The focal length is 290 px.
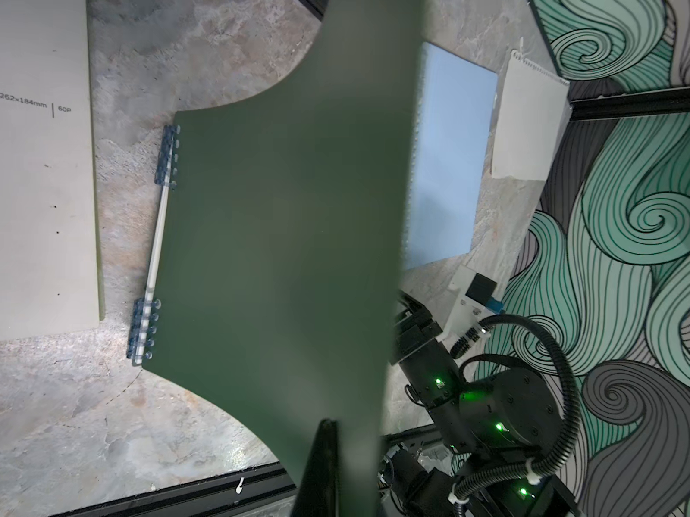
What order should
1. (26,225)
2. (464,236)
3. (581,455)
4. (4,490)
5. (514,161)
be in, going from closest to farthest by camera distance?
(26,225) → (4,490) → (464,236) → (514,161) → (581,455)

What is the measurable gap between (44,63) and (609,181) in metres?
0.88

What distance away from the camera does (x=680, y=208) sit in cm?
56.0

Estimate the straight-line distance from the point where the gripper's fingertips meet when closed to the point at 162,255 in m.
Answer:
0.20

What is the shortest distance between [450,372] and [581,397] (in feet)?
1.70

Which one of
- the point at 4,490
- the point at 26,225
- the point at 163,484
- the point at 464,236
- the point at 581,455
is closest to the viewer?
the point at 26,225

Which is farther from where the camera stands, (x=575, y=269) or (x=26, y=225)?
(x=575, y=269)

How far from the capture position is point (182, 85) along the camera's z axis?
0.22 m

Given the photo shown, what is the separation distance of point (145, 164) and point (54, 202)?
6.1 centimetres

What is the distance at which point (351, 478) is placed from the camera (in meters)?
0.07

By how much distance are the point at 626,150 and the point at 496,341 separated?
478 millimetres

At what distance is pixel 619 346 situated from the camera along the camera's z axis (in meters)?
0.59

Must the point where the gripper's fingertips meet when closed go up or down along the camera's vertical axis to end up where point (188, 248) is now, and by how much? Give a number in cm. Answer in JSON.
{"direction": "up", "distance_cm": 5.8}

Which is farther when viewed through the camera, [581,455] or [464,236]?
[581,455]

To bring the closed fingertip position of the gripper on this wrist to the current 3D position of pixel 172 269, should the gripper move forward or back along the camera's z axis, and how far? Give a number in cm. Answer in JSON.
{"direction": "forward", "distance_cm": 12.3}

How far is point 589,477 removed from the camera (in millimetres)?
603

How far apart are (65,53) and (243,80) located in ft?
0.37

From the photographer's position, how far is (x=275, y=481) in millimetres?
369

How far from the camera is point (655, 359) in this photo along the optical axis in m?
0.56

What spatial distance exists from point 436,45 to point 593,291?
582 millimetres

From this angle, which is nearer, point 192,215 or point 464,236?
point 192,215

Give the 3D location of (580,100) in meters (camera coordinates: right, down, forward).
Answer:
(0.535, -0.338, 0.679)

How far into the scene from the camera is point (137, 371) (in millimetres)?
248

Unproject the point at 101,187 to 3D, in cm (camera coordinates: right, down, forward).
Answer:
(-17.5, -4.8, 20.4)

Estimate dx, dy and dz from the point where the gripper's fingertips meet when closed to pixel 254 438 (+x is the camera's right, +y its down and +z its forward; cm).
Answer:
(-10.7, 15.3, 25.1)

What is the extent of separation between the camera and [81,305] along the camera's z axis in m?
0.21

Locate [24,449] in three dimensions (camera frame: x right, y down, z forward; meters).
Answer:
(-0.246, 0.137, 0.212)
